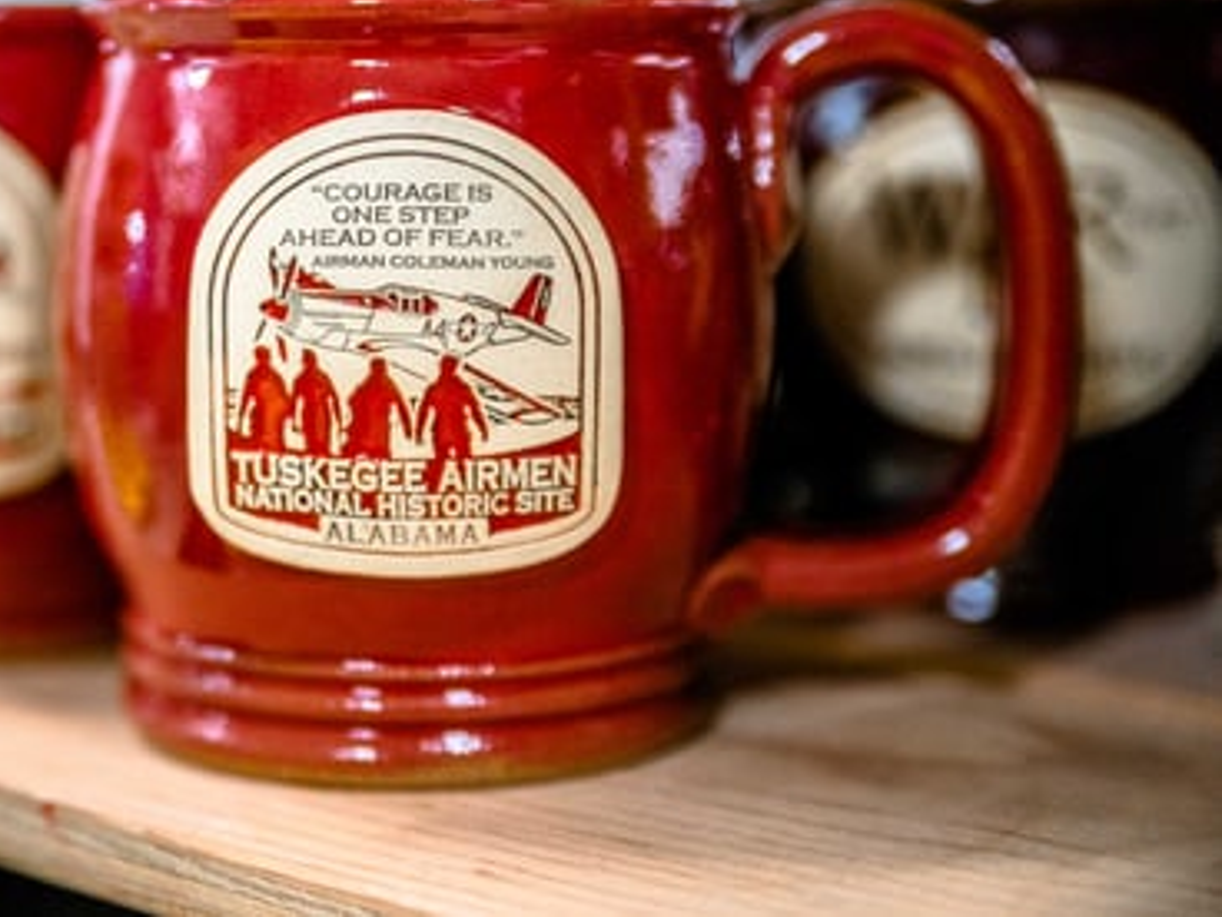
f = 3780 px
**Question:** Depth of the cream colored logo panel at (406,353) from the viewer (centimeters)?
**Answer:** Approximately 48 centimeters.

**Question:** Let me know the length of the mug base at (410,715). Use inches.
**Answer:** Approximately 3 inches.

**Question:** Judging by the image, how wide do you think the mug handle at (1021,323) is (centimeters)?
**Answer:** Approximately 4 centimeters.

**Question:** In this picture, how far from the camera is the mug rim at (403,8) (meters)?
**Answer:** Approximately 0.49 meters.

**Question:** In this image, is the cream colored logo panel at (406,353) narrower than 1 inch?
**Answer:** No.

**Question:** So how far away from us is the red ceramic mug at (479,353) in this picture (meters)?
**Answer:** Approximately 0.49 meters.

